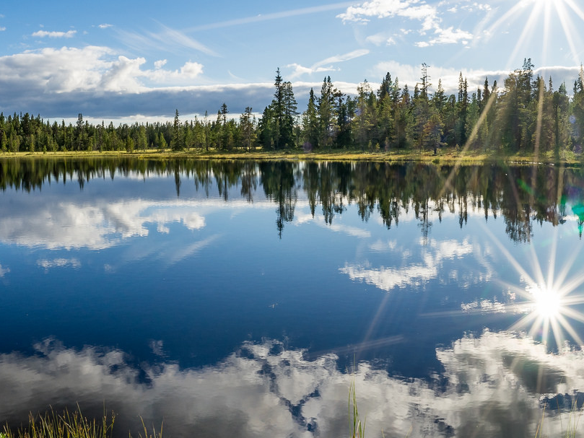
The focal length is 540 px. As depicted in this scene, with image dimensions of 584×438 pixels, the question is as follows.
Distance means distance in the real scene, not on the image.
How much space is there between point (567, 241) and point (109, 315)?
23.9 meters

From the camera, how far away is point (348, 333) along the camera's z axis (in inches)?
624

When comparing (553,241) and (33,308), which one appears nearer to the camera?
(33,308)

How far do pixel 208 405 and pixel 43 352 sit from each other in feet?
18.4

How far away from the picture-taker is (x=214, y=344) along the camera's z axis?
1530 cm

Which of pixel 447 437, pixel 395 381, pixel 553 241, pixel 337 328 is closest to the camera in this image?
pixel 447 437

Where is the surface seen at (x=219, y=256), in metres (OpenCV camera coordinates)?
(-3.43, 1.73, 26.86)

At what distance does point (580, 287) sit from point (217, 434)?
52.4 ft

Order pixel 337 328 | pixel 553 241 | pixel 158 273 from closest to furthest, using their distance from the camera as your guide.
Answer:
pixel 337 328, pixel 158 273, pixel 553 241

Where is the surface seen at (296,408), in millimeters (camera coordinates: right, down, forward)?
(129, 3869, 11547)

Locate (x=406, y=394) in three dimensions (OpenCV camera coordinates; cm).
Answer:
(253, 377, 1205)

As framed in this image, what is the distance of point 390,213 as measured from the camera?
130 feet

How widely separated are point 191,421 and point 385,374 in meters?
4.64

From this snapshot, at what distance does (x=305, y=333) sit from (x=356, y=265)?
29.2 ft

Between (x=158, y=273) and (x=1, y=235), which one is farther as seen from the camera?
(x=1, y=235)

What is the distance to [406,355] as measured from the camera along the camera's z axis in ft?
46.4

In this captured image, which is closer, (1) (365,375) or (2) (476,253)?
(1) (365,375)

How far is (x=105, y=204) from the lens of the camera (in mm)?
48486

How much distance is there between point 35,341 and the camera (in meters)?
15.5

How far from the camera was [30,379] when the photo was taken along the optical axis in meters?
13.1

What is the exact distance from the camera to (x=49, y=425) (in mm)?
10399

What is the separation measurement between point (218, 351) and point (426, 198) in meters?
36.9

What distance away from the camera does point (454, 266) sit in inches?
937
